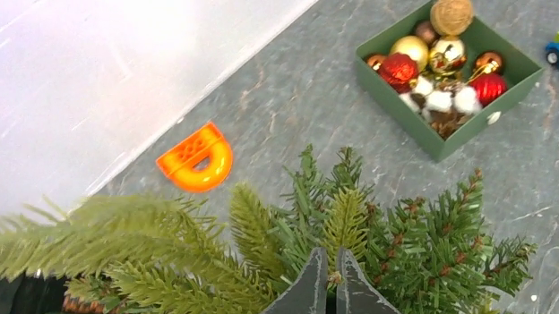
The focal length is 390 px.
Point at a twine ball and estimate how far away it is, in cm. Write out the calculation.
Pixel: (451, 19)
Endpoints: (431, 14), (473, 14)
Size in the image = 473 - 431 = 42 px
Real size ≈ 5.9 cm
Depth = focal length * real size / size in the image = 390 * 5.9 / 42 = 54.8 cm
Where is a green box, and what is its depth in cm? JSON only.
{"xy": [480, 38], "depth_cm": 57.0}
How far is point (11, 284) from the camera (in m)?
0.47
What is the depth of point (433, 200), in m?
0.53
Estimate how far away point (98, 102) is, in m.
0.49
